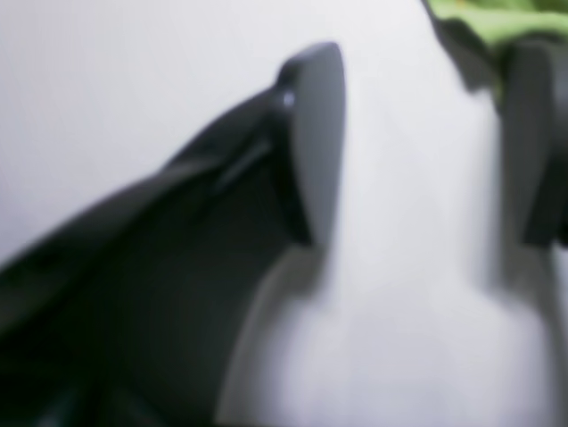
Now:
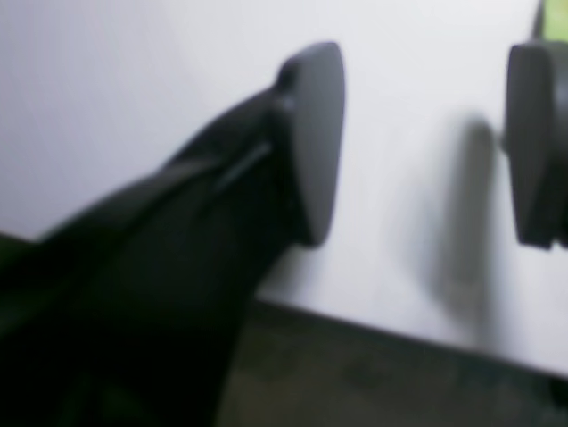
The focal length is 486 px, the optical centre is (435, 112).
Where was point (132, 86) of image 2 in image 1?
out of view
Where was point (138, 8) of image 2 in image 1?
out of view
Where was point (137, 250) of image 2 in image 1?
on the gripper
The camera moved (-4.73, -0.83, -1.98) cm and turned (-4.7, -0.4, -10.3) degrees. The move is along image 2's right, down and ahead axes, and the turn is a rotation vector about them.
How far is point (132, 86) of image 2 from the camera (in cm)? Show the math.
In image 1: out of view, so can't triangulate
Estimated depth ~ 15.5 cm
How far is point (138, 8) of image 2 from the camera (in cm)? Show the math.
In image 1: out of view, so can't triangulate
Estimated depth ~ 15.2 cm
